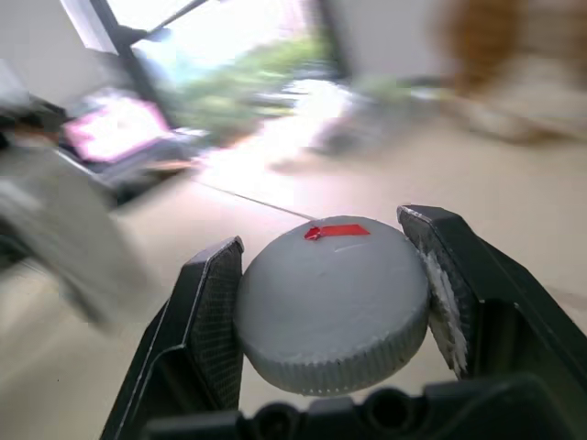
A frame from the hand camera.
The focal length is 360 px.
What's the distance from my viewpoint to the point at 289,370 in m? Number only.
0.068

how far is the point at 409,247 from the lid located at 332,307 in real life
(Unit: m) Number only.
0.025

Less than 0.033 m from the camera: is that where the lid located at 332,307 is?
No.

